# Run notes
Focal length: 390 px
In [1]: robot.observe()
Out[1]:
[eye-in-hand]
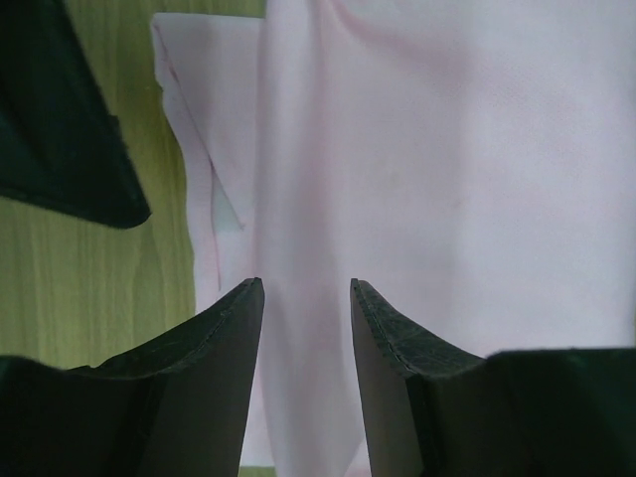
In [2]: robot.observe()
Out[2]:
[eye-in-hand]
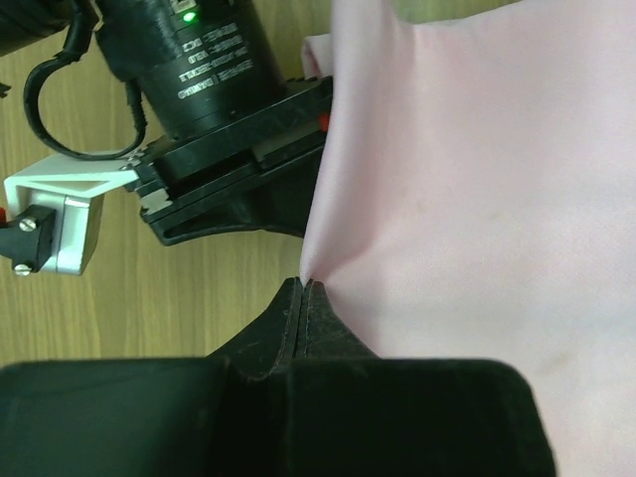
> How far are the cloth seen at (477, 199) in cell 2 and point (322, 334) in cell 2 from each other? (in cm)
14.5
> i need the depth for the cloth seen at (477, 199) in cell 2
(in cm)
20.2
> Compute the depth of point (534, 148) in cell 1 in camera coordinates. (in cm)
19.0
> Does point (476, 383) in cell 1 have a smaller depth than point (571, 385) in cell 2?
Yes.
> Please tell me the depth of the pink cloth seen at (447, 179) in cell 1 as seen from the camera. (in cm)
19.4
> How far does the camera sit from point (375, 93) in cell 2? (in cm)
18.2
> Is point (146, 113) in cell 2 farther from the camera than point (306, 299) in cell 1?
Yes.
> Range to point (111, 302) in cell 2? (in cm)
29.3
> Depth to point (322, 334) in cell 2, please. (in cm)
9.0
